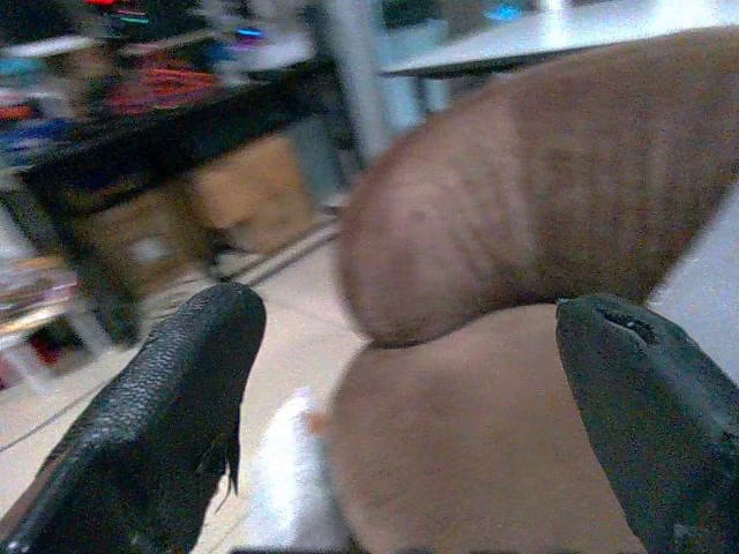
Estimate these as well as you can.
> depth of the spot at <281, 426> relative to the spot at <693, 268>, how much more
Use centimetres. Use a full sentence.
Compared with the spot at <693, 268>, the spot at <281, 426> is farther from the lens by 22.7 cm.
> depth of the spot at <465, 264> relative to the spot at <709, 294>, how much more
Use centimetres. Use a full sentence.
Compared with the spot at <709, 294>, the spot at <465, 264> is farther from the lens by 29.5 cm.
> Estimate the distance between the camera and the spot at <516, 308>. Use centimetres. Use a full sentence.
The distance from the camera to the spot at <516, 308> is 79.6 cm.
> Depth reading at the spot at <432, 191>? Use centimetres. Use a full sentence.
The camera depth at the spot at <432, 191> is 72.1 cm.
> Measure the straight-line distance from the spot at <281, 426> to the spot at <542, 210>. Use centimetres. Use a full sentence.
From the spot at <281, 426> to the spot at <542, 210> it is 52.0 cm.
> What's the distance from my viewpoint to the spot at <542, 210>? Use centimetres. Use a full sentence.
The depth of the spot at <542, 210> is 72.6 cm.
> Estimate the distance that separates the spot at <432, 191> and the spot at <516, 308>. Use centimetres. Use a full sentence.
A string stretched from the spot at <432, 191> to the spot at <516, 308> would measure 25.2 cm.
